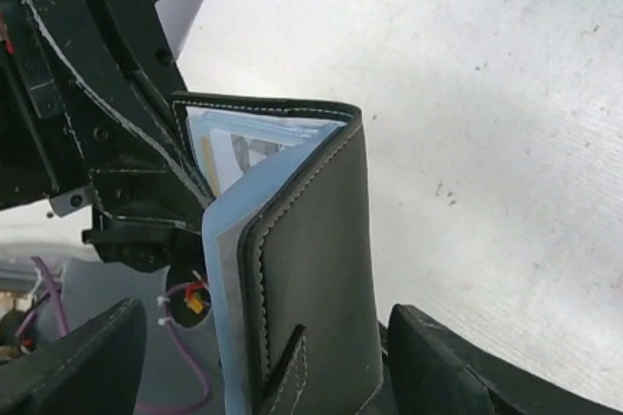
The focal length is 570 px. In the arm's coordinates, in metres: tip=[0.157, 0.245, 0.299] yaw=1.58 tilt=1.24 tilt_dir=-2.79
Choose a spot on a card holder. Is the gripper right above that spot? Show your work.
Card holder: pixel (290, 343)
Spot straight below the gripper: (593, 347)
Error right in the image: about 0.018 m, ignoring height (the point only appears left of the landing spot because of the viewpoint)
Error up in the image: about -0.009 m
Image right, in the arm's axes = (cos(yaw), sin(yaw)) = (cos(1.58), sin(1.58)) = (-0.009, 1.000)
Image up, in the arm's axes = (-sin(yaw), cos(yaw)) = (-1.000, -0.009)
Move = error right * image right + error up * image up = 0.018 * (-0.009, 1.000) + (-0.009) * (-1.000, -0.009) = (0.009, 0.018) m
New position = tip + move = (0.157, 0.245) + (0.009, 0.018) = (0.166, 0.263) m
Distance to move = sqrt(0.009^2 + 0.018^2) = 0.02012 m
Lined up (within 0.02 m)? 0.02012 >= 0.02, so no
